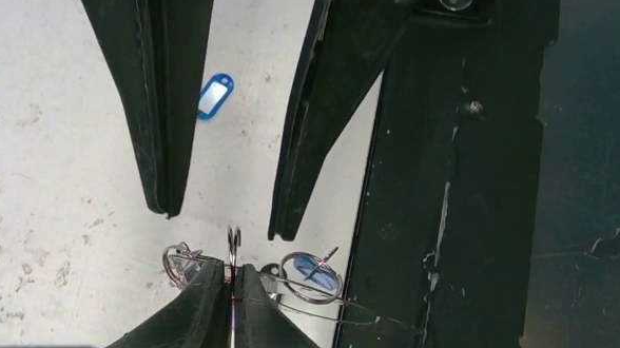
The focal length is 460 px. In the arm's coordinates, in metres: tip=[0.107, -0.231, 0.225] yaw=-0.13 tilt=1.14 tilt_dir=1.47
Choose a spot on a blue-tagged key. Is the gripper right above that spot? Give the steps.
Blue-tagged key: pixel (217, 90)
Where the gripper would land: (259, 310)
Offset right in the picture ≈ -0.038 m
Offset up in the picture ≈ 0.190 m
Picture right, in the arm's axes = (cos(yaw), sin(yaw)) = (cos(-0.13), sin(-0.13)) = (0.992, -0.130)
Picture up, in the arm's axes = (-sin(yaw), cos(yaw)) = (0.130, 0.992)
Move = offset right * picture right + offset up * picture up = -0.038 * (0.992, -0.130) + 0.190 * (0.130, 0.992) = (-0.013, 0.193) m
New position = tip + move = (0.107, -0.231) + (-0.013, 0.193) = (0.094, -0.038) m
Distance to move = sqrt((-0.013)^2 + 0.193^2) = 0.193 m
Lined up (within 0.02 m)? 0.193 >= 0.02, so no
